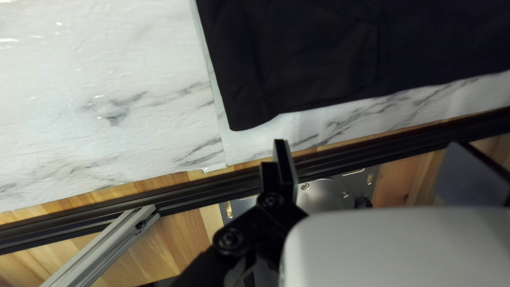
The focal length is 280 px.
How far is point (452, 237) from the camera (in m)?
0.070
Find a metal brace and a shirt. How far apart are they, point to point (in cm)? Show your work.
Metal brace: pixel (101, 249), depth ≈ 22.8 cm
Shirt: pixel (250, 109), depth ≈ 21.9 cm
Difference in the image plane ≈ 16.6 cm
Depth difference = 22.8 − 21.9 = 0.9 cm
Distance = √(difference in the image plane² + depth difference²) = √(16.6² + 0.9²) = 16.6 cm
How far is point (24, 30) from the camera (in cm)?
17.1
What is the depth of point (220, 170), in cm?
27.8
